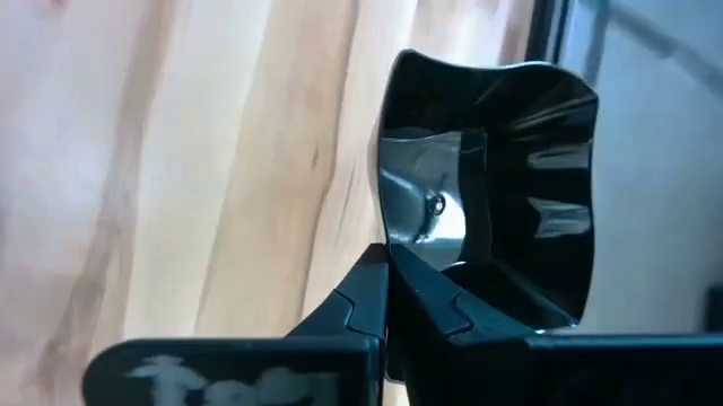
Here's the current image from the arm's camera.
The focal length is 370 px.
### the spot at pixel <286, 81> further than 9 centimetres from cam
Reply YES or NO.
YES

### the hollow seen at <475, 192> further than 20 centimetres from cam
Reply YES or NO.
NO

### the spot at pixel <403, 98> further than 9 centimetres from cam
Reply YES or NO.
YES

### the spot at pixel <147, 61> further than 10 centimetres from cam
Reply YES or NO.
YES

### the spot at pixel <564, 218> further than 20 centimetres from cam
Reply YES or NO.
NO

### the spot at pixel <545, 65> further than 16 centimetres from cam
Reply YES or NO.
NO

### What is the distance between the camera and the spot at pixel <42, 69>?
around 16.7 centimetres

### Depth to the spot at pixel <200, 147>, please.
around 19.3 centimetres

